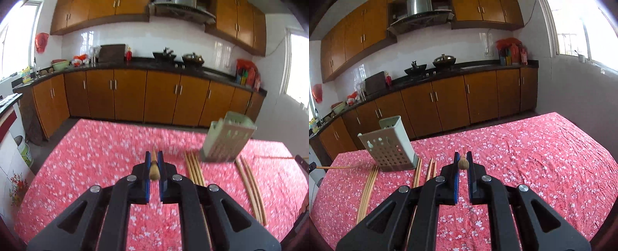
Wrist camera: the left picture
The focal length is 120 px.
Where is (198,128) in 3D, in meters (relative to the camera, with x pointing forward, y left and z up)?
(1.685, -0.663, -0.038)

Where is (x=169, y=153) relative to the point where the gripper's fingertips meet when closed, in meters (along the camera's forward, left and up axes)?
(0.213, -0.047, -0.048)

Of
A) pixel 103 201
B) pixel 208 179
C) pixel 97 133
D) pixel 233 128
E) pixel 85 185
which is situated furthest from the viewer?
pixel 97 133

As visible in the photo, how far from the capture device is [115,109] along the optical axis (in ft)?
4.88

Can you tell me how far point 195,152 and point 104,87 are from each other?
133.9 centimetres

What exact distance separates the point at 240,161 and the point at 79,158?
52.5 cm

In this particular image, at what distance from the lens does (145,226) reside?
0.17 metres

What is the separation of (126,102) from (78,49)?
1471 millimetres

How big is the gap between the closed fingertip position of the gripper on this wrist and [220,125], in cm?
20.5

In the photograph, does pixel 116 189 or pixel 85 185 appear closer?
pixel 116 189

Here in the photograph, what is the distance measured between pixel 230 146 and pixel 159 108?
124.8 centimetres

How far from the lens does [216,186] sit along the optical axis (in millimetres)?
65

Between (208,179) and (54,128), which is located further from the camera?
(54,128)

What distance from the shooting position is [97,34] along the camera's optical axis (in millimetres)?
1359

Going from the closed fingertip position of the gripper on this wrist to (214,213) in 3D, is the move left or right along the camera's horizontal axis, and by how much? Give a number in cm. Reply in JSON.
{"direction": "right", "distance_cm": 3.4}

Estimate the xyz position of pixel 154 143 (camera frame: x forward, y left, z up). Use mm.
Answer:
(375, 0, -55)

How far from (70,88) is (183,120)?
1.65m

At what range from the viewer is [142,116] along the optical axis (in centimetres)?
155.9

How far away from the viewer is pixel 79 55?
152.0 cm

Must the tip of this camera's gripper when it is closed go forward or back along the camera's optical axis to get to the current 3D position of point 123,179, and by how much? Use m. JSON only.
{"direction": "back", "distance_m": 0.055}

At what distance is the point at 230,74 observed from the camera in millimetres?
1716

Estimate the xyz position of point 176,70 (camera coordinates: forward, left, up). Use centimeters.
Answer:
(122.9, -25.1, 62.8)

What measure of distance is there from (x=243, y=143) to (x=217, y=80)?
50.61 inches

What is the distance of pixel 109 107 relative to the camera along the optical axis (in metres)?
1.48

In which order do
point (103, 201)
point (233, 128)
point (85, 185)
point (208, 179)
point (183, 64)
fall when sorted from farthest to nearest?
point (183, 64)
point (208, 179)
point (233, 128)
point (85, 185)
point (103, 201)

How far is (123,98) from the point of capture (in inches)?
55.51

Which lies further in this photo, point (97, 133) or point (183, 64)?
point (183, 64)
